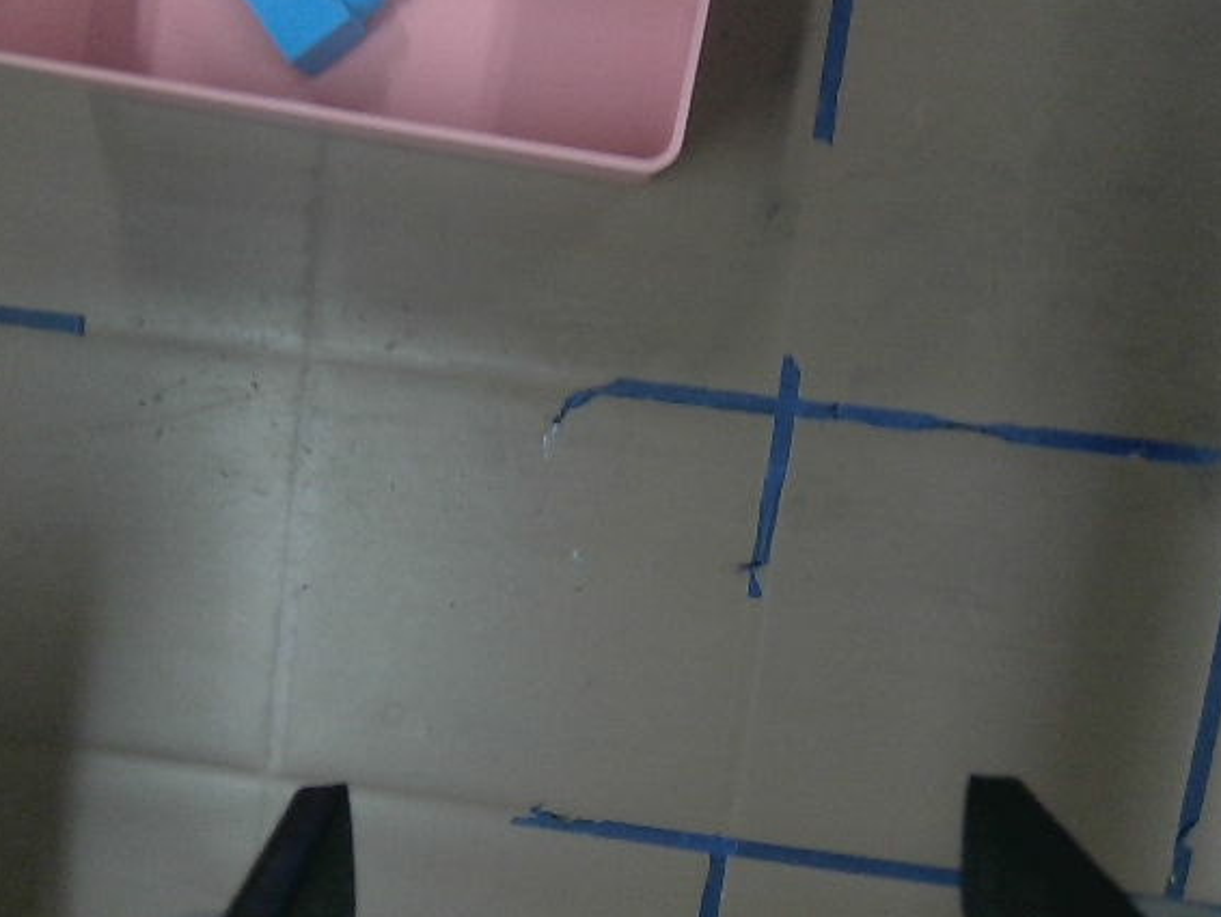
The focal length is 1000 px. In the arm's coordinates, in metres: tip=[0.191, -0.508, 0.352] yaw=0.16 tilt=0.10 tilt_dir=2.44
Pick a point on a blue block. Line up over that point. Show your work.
Blue block: at (318, 9)
Spot straight below the gripper: (648, 524)
Error right in the image ≈ -0.149 m
Error up in the image ≈ 0.250 m
Image right, in the arm's axes = (cos(yaw), sin(yaw)) = (cos(0.16), sin(0.16)) = (0.987, 0.159)
Image up, in the arm's axes = (-sin(yaw), cos(yaw)) = (-0.159, 0.987)
Move = error right × image right + error up × image up = -0.149 × (0.987, 0.159) + 0.250 × (-0.159, 0.987) = (-0.187, 0.223) m
Target = tip + move = (0.191, -0.508) + (-0.187, 0.223) = (0.004, -0.285) m
Length of the move = √((-0.187)² + 0.223²) = 0.291 m
Already lined up (within 0.02 m)? 0.291 ≥ 0.02, so no
